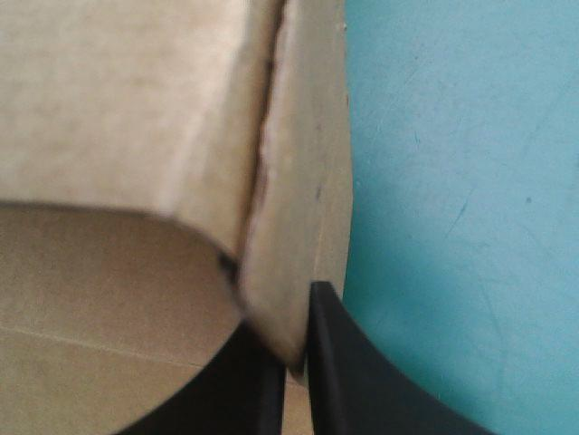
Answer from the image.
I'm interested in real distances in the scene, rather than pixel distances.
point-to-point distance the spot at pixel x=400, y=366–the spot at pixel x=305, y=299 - 20 cm
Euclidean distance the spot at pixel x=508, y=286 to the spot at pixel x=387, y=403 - 23 cm
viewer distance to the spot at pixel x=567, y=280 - 26 cm
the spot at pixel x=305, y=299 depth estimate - 10 cm
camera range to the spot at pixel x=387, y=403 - 7 cm
